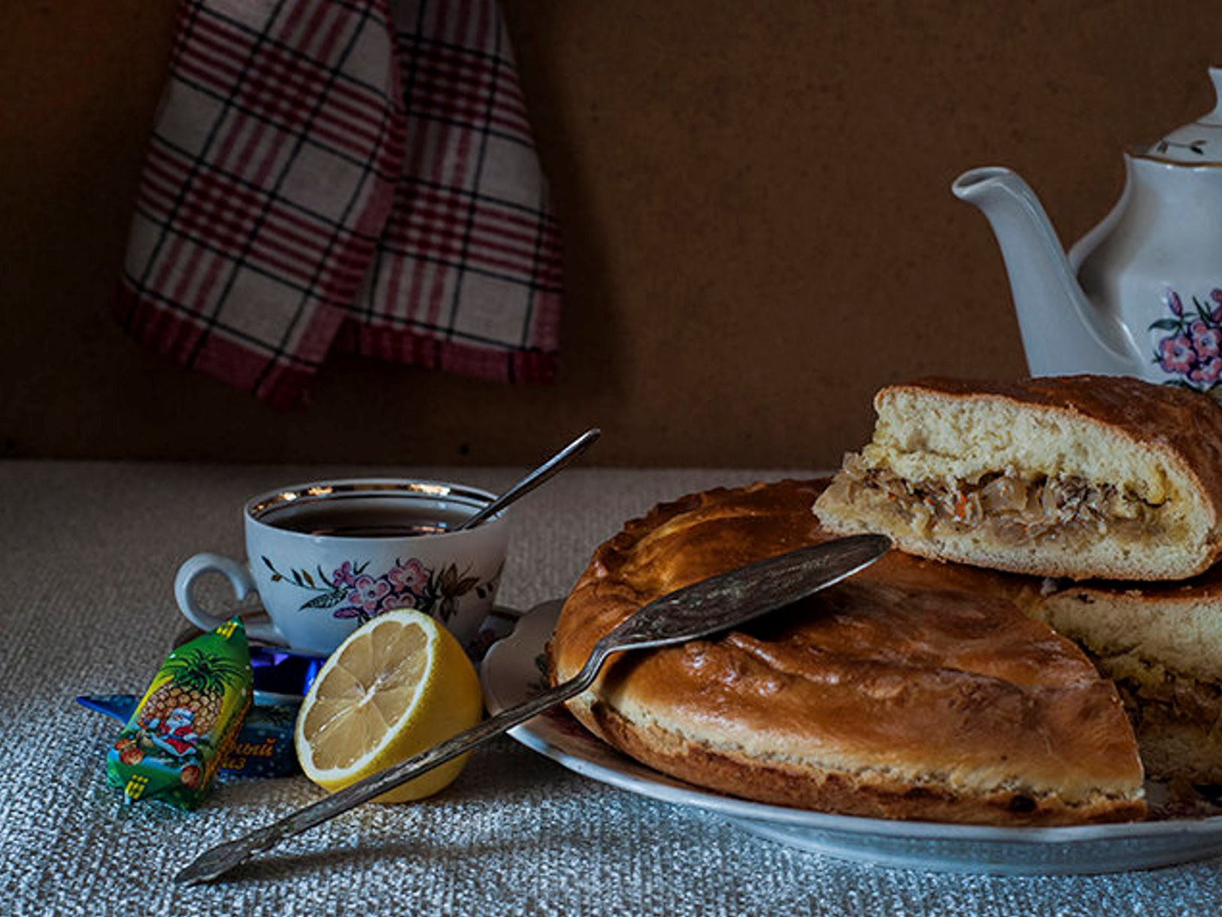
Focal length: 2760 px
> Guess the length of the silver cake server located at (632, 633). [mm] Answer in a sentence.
Measured end to end, the silver cake server located at (632, 633) is approximately 243 mm.
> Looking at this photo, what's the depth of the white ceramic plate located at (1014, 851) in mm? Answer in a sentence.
The white ceramic plate located at (1014, 851) has a depth from the camera of 825 mm.
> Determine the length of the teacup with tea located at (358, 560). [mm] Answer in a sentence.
Lengthwise, the teacup with tea located at (358, 560) comes in at around 116 mm.
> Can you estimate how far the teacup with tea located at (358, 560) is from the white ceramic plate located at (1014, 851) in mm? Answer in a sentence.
Going straight from the white ceramic plate located at (1014, 851) to the teacup with tea located at (358, 560) covers 260 mm.
